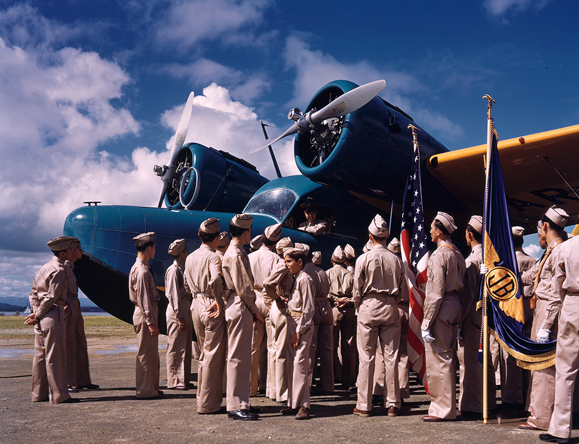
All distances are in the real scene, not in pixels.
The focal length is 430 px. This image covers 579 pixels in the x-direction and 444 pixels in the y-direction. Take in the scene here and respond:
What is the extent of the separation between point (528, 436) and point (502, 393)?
145cm

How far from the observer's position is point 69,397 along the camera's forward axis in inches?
194

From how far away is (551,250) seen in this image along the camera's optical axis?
171 inches

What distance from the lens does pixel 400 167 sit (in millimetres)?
9334

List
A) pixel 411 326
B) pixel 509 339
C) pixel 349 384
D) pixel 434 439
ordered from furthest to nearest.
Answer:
pixel 349 384 → pixel 411 326 → pixel 509 339 → pixel 434 439

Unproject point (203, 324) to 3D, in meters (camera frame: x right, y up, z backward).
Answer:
(-0.91, -1.09, -4.57)

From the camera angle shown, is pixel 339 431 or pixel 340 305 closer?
pixel 339 431

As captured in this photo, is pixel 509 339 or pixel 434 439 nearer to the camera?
pixel 434 439

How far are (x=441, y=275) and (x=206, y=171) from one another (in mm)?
8207

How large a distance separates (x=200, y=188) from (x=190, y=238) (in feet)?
9.54

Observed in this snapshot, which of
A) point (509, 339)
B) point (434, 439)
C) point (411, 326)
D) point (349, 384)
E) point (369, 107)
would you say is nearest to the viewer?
point (434, 439)

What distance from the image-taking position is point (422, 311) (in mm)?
5205

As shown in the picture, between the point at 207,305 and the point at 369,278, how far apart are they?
1.73 meters

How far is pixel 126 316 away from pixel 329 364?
4.34 m

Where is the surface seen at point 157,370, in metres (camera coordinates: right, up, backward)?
(-1.61, -1.81, -5.27)

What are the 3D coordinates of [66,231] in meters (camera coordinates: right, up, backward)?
(-4.03, -0.17, -7.85)

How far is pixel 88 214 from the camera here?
7765 mm

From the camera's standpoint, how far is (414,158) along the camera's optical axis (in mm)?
7574

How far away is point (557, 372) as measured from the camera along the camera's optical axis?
3517 mm

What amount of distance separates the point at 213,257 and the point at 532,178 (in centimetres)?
764

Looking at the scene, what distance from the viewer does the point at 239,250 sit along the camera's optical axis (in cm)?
443

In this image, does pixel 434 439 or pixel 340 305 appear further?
pixel 340 305

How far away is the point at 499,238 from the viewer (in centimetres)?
465
